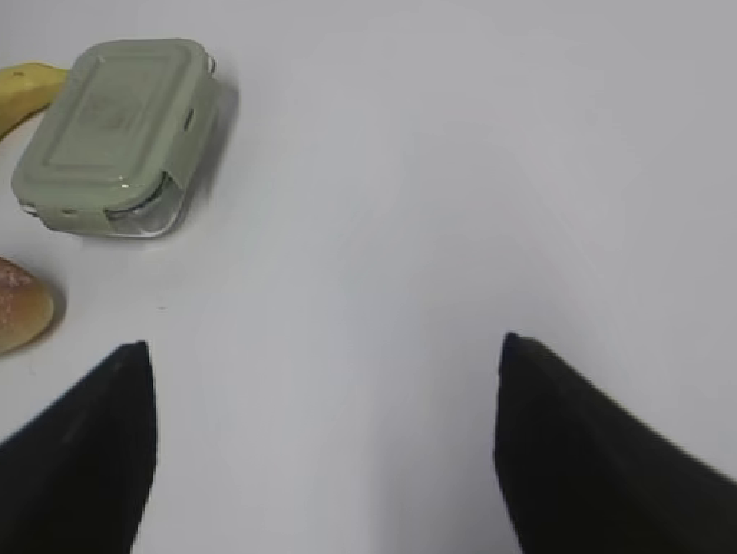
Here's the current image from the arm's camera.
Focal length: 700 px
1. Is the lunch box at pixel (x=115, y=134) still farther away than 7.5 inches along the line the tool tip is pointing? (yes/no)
Yes
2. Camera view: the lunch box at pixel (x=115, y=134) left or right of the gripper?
Left
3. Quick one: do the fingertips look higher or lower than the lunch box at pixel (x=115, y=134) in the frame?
Lower
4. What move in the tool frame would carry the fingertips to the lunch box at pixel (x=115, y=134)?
Left 4.7 inches, down 1.6 inches and forward 12.3 inches
